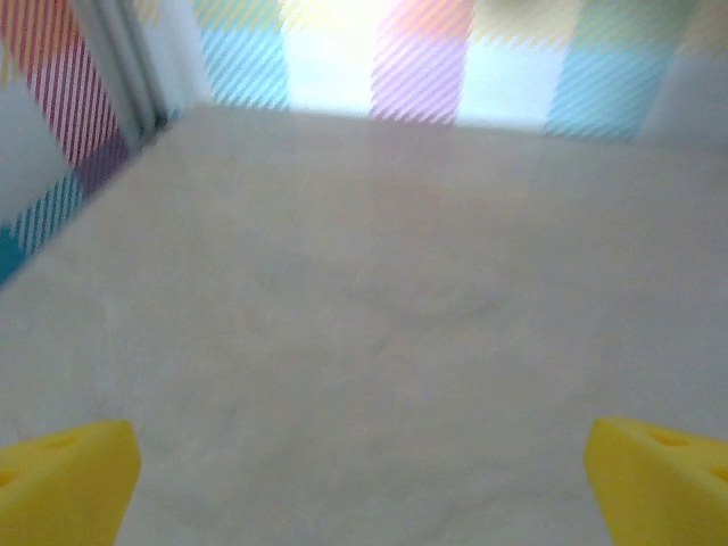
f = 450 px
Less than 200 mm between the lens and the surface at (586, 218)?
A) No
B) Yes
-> A
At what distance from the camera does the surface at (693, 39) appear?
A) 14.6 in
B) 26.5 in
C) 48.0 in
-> A
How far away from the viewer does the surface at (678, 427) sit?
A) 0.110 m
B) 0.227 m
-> B
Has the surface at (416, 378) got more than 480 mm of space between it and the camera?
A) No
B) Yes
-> A
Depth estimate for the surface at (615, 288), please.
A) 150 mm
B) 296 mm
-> B
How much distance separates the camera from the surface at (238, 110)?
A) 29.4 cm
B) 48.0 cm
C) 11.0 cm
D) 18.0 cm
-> B
